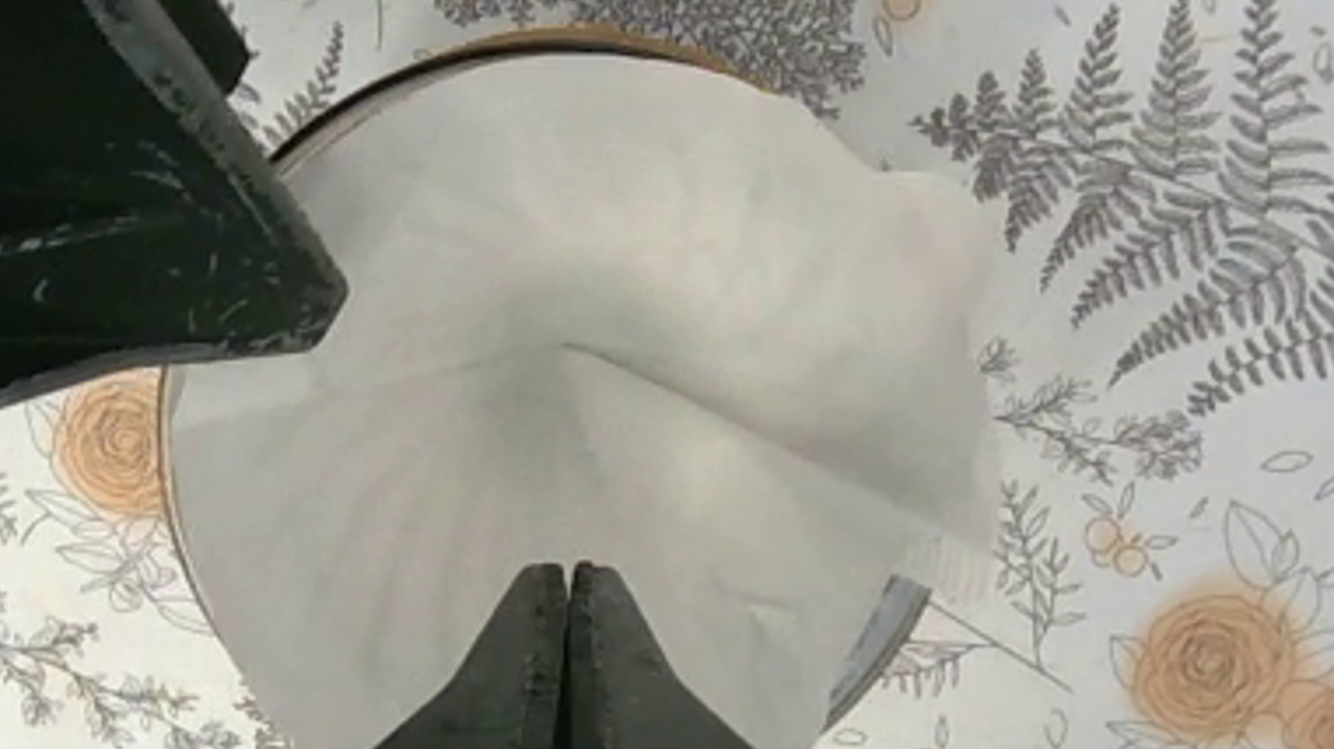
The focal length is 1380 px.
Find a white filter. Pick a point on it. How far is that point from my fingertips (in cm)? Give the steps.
Where the fingertips would meet: at (561, 603), depth ≈ 14.9 cm
White filter: at (652, 337), depth ≈ 17.5 cm
Ahead = object depth − fingertip depth = 17.5 − 14.9 = 2.6 cm
Right of the fingertips ≈ 1.1 cm
Down from the fingertips ≈ -3.0 cm
Total distance = √(ahead² + right² + down²) = √(2.6² + 1.1² + (-3.0)²) = 4.1 cm
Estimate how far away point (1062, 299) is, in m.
0.34
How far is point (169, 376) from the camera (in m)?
0.18
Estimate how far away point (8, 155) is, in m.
0.13
